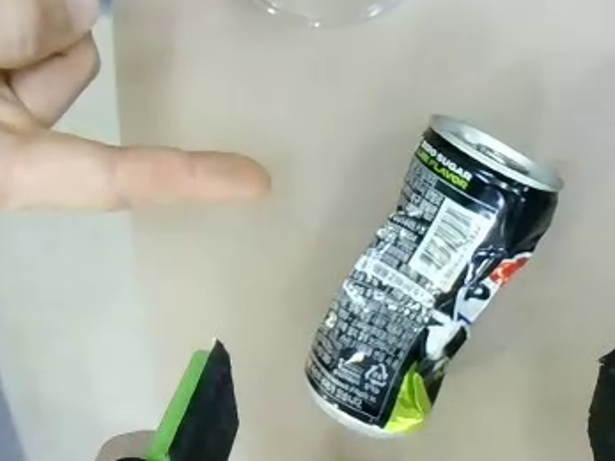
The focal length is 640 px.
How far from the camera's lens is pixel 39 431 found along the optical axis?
1496 millimetres

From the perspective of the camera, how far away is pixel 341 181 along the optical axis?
0.25m

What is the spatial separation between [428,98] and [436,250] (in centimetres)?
6.6

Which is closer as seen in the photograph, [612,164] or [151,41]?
[612,164]

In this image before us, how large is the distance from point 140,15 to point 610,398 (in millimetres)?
233

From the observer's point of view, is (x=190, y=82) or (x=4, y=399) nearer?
(x=190, y=82)

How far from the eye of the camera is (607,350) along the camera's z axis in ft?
0.78

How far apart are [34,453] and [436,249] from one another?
64.35 inches

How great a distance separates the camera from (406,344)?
21.5 centimetres

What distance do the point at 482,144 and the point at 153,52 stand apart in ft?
0.49

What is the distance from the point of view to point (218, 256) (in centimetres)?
27.7

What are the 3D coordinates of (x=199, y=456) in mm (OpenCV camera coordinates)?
(-22, 44, 119)

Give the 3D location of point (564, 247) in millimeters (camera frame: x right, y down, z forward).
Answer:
(98, 7, 234)

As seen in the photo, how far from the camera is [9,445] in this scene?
1.55 metres

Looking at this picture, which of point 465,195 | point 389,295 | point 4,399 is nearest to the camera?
point 465,195

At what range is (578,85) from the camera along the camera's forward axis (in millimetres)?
218

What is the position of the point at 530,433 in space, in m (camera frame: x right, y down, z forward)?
(0.094, 0.088, 0.255)

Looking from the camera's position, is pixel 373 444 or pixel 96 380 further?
pixel 96 380

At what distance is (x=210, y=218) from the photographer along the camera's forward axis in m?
0.27

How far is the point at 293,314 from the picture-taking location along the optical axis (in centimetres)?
27.3

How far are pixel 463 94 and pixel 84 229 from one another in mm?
1189

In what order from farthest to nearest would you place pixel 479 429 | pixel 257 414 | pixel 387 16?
pixel 257 414, pixel 479 429, pixel 387 16
